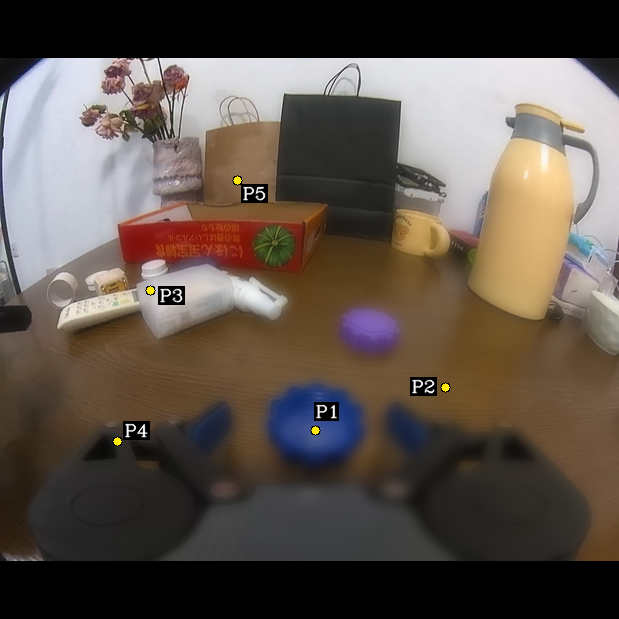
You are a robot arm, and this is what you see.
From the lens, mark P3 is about 0.231m away.
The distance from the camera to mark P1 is 0.154m.
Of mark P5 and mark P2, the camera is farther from mark P5.
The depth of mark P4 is 0.069m.
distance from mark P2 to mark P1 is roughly 0.117m
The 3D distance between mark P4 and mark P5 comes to 0.677m.
